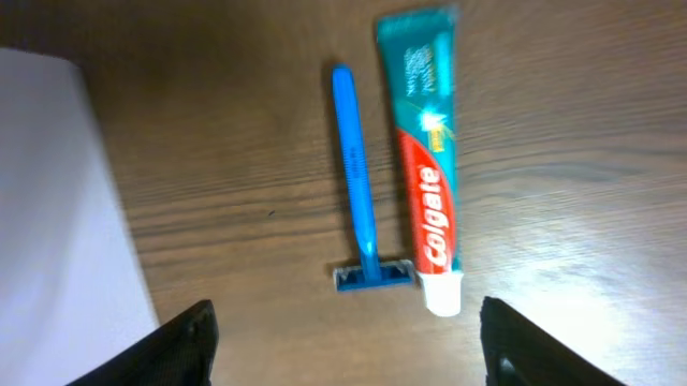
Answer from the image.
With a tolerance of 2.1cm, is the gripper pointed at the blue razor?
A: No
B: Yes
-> A: No
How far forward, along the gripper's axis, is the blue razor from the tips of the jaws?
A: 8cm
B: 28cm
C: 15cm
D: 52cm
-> A: 8cm
